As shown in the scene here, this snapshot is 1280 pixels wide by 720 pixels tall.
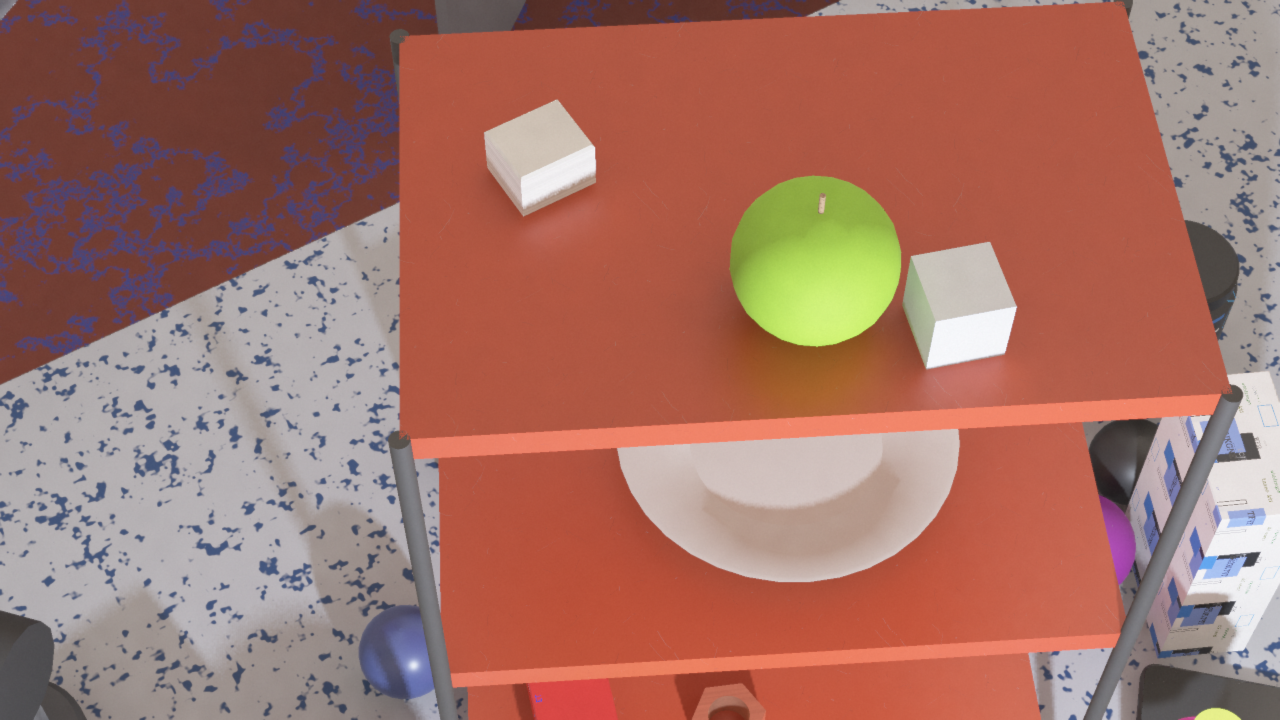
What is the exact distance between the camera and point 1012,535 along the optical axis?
1.054m

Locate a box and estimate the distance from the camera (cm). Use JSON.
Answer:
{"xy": [1220, 529], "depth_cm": 113.7}

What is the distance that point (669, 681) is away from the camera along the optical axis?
1.243m

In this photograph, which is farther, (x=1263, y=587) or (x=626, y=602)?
(x=1263, y=587)

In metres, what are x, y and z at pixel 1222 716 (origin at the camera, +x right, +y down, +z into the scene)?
(0.315, 0.193, 1.108)

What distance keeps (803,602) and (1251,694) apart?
370 millimetres

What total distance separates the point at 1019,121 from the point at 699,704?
443mm

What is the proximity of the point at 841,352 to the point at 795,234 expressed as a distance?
68 millimetres

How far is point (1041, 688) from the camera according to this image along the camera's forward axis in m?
1.258

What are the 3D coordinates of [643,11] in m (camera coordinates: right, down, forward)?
(0.004, -0.442, 2.599)

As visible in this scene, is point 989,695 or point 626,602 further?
point 989,695

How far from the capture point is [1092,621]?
40.39 inches

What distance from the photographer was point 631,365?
853 mm

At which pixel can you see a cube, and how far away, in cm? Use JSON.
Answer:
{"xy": [958, 305], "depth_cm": 82.8}

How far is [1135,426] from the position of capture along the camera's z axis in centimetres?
130.1

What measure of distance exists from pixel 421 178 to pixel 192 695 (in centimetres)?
48.1

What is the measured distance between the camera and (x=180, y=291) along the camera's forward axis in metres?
2.348

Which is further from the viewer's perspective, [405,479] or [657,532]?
[657,532]

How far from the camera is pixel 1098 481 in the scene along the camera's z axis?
1308 millimetres
